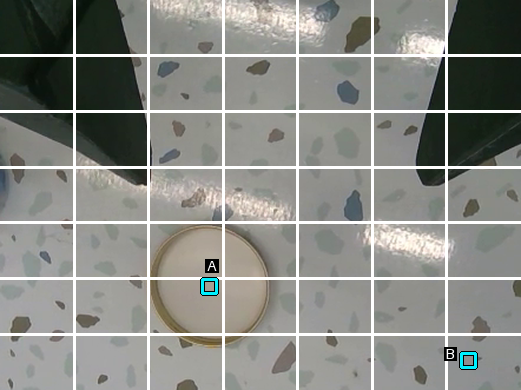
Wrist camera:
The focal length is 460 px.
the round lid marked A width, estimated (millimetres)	86
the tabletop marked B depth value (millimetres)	308
